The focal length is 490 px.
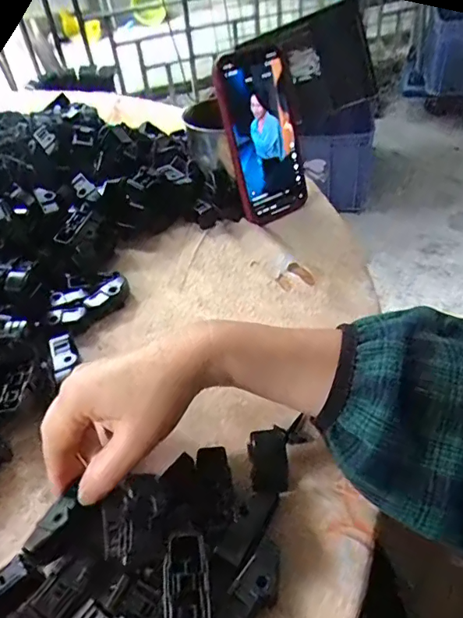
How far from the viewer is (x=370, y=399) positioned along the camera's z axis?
0.279 meters

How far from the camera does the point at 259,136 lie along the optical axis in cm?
49.4

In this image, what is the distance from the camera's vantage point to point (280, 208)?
1.716 ft

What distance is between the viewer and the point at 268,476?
304 millimetres

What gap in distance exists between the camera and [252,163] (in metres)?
0.498

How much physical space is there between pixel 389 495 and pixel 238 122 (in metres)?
0.355

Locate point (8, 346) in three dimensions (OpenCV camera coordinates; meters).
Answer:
(-0.157, 0.026, 0.347)

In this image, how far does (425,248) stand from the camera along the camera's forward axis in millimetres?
1868

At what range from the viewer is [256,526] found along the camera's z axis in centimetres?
28.1

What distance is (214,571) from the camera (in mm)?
254

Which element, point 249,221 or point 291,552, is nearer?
point 291,552

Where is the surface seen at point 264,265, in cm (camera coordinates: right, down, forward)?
(3.1, -4.1, 46.6)

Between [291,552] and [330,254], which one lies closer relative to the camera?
[291,552]

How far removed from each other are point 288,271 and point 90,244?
0.187 meters

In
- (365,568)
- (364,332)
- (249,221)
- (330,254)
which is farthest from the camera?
(249,221)

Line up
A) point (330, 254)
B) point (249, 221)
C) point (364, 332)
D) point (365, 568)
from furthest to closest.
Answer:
point (249, 221) → point (330, 254) → point (364, 332) → point (365, 568)

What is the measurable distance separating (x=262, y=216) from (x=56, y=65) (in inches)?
96.78

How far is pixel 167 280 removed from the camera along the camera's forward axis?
464mm

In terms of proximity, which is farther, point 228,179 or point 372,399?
point 228,179

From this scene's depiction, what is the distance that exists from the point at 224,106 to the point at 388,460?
35.2 centimetres

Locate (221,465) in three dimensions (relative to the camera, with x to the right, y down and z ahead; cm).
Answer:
(-0.6, 9.6, 30.2)

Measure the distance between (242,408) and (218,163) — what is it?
0.288 m

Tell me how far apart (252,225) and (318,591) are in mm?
346
